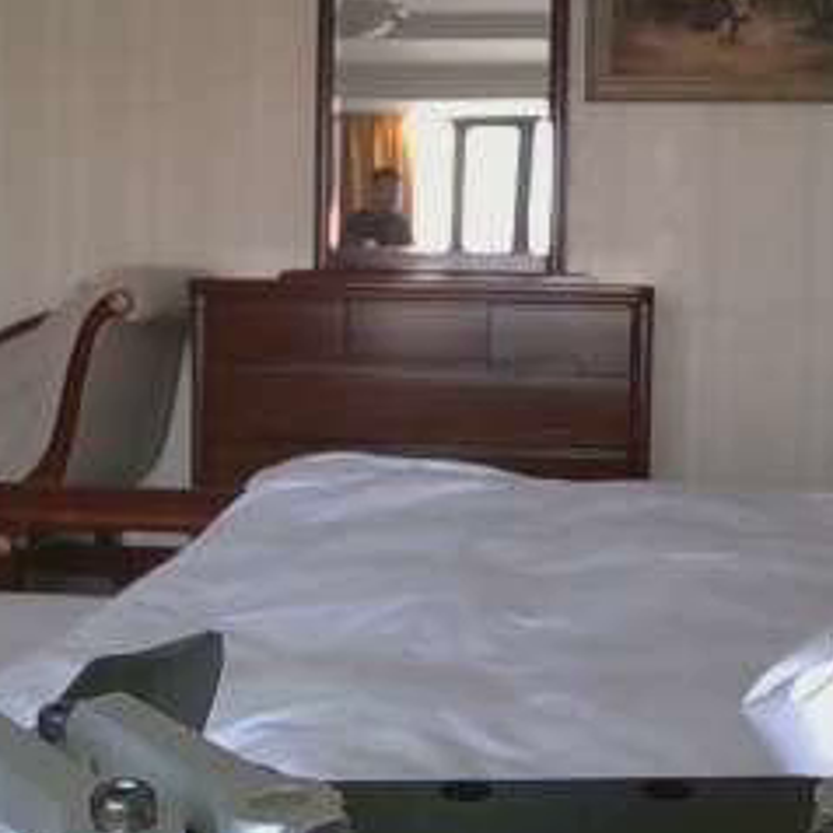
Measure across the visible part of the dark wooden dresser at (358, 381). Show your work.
Actual size: about 109.1 cm
Opposite edges: (194, 381), (649, 381)
Size in the image = 649 - 194 = 455 px
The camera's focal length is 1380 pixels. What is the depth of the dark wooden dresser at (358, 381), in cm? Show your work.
Distance = focal length * actual size / size in the image = 1380 * 109.1 / 455 = 330.9 cm
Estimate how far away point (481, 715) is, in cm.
86.4
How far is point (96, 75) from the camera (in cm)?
376.3
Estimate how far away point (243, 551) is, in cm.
135.6
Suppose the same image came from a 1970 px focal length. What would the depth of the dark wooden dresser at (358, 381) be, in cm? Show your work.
Distance = focal length * actual size / size in the image = 1970 * 109.1 / 455 = 472.4 cm
